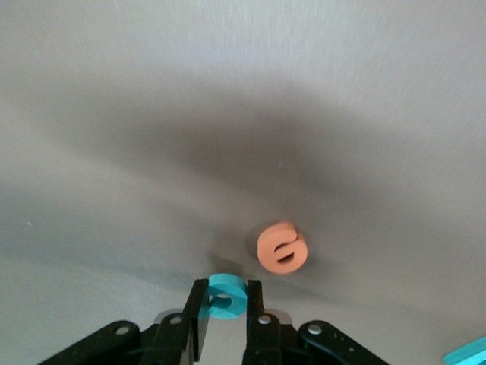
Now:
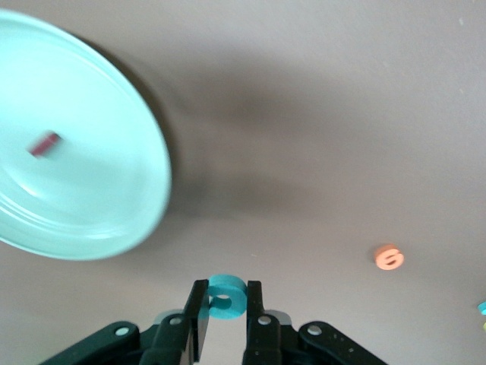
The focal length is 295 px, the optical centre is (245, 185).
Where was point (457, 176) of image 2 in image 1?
[405, 80]
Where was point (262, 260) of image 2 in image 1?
[48, 235]
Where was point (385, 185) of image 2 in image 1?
[265, 88]
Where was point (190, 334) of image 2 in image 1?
on the gripper
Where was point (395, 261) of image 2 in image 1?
[292, 256]
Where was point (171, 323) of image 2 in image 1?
on the gripper
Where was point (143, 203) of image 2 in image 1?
out of view
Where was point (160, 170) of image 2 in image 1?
out of view
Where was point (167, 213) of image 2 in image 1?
out of view
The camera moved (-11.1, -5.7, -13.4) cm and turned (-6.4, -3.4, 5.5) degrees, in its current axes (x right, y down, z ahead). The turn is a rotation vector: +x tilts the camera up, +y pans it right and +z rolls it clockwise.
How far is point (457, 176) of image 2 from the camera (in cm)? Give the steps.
Same point in image 1: (405, 80)
Lens distortion: small
With the camera's turn undone = (405, 80) rotated by (6.4, 3.4, -5.5) degrees = (424, 19)
Disparity in y = 19 - 176 = -157 px
Pixels from centre = 19 - 185 = -166 px
Depth = (focal length × move down - pixels from centre × move ahead) / disparity = (295 × (-5.7) - (-166) × (-13.4)) / (-157) = (-1681.5 - 2224.4) / (-157) = -3905.9 / (-157) = 24.9 cm
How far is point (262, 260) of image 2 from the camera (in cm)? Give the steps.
Same point in image 1: (48, 235)
Lens distortion: small
With the camera's turn undone = (48, 235) rotated by (6.4, 3.4, -5.5) degrees = (79, 217)
Disparity in x = 79 - 262 = -183 px
Pixels from centre = 79 - 245 = -166 px
Depth = (focal length × move right - pixels from centre × move ahead) / disparity = (295 × (-11.1) - (-166) × (-13.4)) / (-183) = (-3274.5 - 2224.4) / (-183) = -5498.9 / (-183) = 30.0 cm
